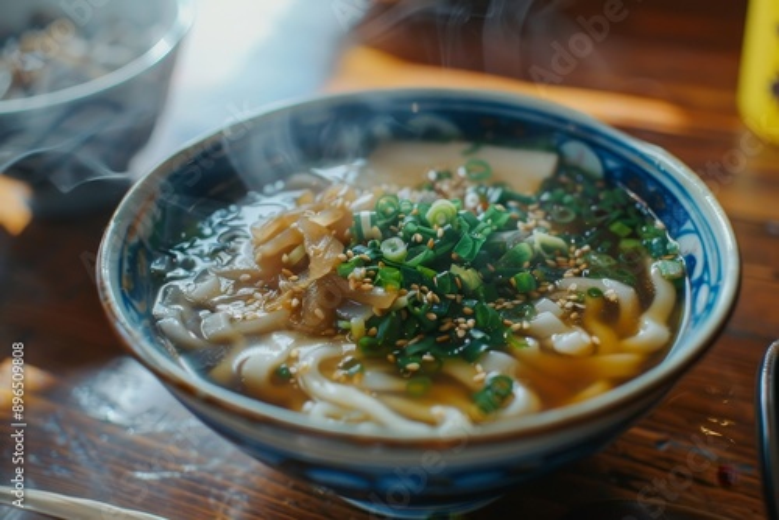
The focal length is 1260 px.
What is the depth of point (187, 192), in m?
0.423
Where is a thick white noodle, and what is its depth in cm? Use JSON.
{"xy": [349, 393], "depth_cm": 36.6}
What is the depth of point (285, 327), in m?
0.390
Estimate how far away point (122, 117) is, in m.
0.479
